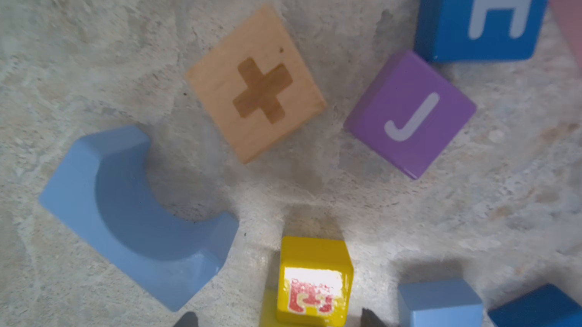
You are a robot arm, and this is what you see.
Of the gripper's right or left sides in the wrist camera view, which one has the light blue arch block at <170, 251>?
=> left
Rotating the image by a half turn, which half holds the light blue arch block at <170, 251>, right or left?
=> right
